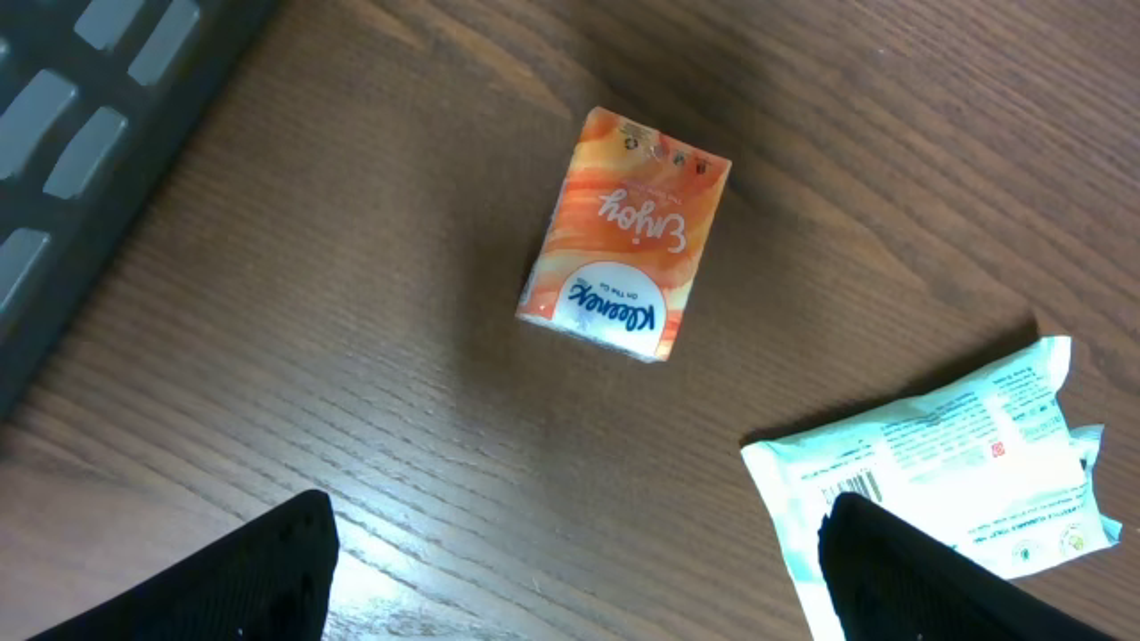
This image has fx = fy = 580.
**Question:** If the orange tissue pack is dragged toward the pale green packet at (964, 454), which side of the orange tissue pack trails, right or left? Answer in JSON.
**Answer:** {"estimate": "left"}

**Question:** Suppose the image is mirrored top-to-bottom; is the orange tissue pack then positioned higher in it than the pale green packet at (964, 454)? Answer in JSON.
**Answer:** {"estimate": "no"}

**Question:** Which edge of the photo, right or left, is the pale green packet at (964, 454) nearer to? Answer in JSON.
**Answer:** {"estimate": "right"}

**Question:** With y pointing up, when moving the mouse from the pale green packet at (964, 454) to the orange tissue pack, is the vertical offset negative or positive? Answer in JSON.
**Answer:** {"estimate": "positive"}

